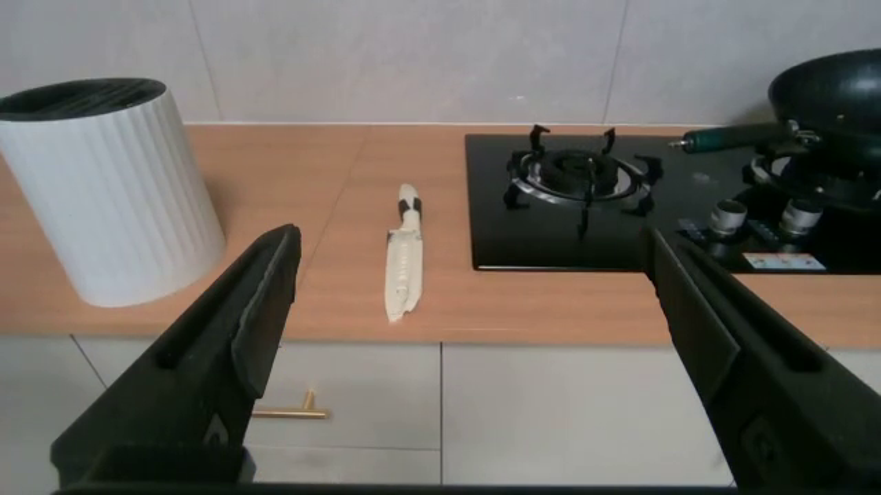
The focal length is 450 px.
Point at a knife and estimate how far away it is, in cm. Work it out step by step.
Pixel: (401, 253)
Edge pixels: (387, 252), (423, 254)
Size in the image = √((423 − 387)² + (254 − 252)²) = 36 px
Physical size ≈ 4.1 cm
Depth = focal length × physical size ÷ size in the image = 450 × 4.1 ÷ 36 = 51.2 cm
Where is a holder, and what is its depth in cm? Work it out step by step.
Pixel: (106, 189)
Edge pixels: (71, 82), (152, 300)
Size in the image = √((152 − 71)² + (300 − 82)²) = 233 px
Physical size ≈ 23.1 cm
Depth = focal length × physical size ÷ size in the image = 450 × 23.1 ÷ 233 = 44.6 cm
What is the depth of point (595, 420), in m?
0.582
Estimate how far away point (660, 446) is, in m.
0.616
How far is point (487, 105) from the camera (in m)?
0.954
